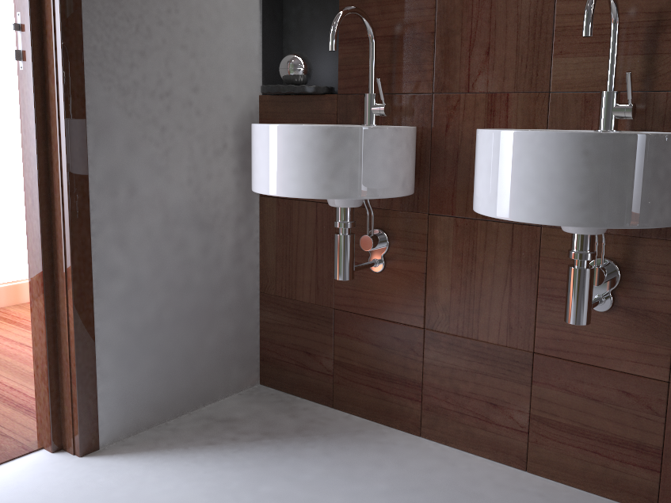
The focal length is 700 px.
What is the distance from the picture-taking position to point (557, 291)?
1.68 metres

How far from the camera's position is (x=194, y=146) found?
6.64ft

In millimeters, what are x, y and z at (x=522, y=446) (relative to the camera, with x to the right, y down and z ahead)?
(477, 497, 1796)

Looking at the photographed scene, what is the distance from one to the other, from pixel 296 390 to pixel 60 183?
3.22 ft

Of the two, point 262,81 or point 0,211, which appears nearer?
point 262,81

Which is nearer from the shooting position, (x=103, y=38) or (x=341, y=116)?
(x=103, y=38)

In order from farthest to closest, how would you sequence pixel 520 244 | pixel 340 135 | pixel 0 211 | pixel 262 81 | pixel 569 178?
pixel 0 211 > pixel 262 81 > pixel 520 244 > pixel 340 135 > pixel 569 178

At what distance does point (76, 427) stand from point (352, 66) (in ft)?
3.99

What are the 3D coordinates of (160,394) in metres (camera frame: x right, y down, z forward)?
(-0.50, 0.41, 2.05)

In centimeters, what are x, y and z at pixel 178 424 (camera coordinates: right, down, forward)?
(-45, 50, 207)

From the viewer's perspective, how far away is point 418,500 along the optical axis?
1.67 m

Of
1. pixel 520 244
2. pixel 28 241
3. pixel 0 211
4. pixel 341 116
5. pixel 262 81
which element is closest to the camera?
pixel 520 244

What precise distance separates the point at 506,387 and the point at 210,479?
78 centimetres

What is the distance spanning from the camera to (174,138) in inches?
77.4

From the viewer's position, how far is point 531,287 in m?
1.72

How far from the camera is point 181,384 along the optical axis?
210 centimetres

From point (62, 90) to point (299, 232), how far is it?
0.80m

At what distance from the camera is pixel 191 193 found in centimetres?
204

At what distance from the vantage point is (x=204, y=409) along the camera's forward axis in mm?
2168

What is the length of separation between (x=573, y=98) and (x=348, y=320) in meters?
0.91

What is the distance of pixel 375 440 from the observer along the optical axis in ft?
6.47

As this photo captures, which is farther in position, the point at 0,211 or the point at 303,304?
the point at 0,211

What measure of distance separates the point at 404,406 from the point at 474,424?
0.22 m
